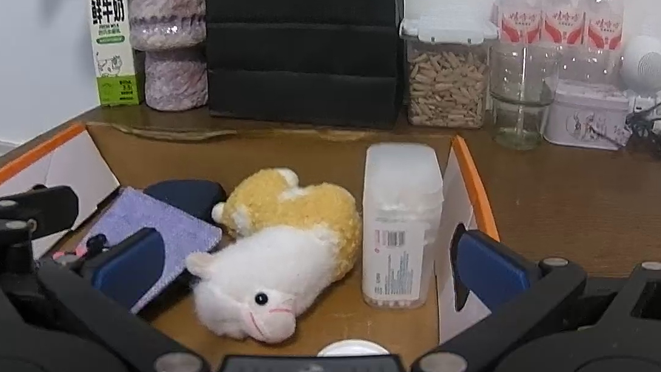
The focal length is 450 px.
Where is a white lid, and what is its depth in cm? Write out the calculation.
Location: (401, 179)
Edges: (364, 176), (441, 176)
Apparent span = 441 - 364 = 77 px
True span ≈ 4.4 cm
Depth = focal length × true span / apparent span = 450 × 4.4 / 77 = 25.7 cm
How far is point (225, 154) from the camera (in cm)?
37.2
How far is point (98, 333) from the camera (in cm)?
6.1
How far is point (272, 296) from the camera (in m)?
0.223
